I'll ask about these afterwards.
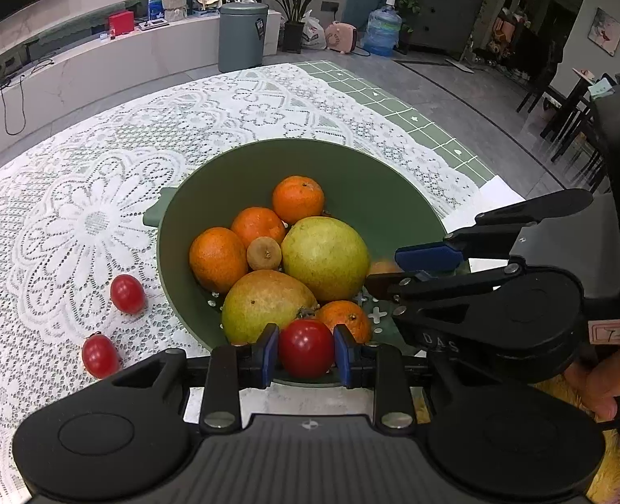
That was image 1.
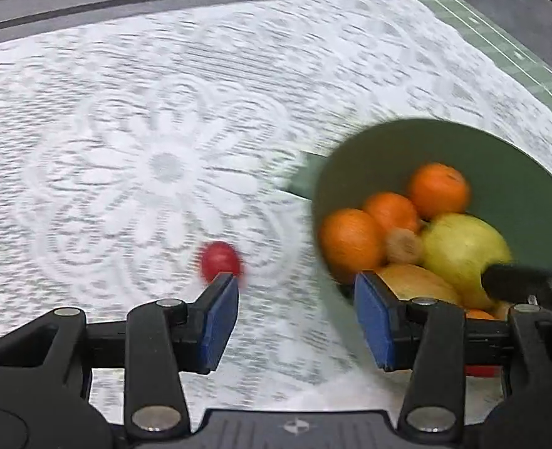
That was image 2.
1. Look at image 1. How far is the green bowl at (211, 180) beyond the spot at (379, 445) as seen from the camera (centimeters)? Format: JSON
{"answer_cm": 17}
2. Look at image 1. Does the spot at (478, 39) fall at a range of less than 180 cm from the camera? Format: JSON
{"answer": false}
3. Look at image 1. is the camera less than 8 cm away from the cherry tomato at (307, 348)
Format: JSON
{"answer": false}
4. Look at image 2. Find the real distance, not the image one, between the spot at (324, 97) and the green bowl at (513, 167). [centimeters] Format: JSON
{"answer_cm": 21}
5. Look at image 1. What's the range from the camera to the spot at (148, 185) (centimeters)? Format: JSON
{"answer_cm": 30}
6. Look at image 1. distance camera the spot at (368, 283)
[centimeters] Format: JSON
{"answer_cm": 20}
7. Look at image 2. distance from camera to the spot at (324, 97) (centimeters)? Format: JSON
{"answer_cm": 46}
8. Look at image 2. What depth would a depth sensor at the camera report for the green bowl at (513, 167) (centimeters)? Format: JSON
{"answer_cm": 32}
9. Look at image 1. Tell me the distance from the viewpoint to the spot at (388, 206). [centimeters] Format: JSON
{"answer_cm": 25}
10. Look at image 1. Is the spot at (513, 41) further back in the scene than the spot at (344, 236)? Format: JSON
{"answer": true}
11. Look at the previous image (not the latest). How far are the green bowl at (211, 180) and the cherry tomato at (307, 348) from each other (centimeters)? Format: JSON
{"answer_cm": 15}
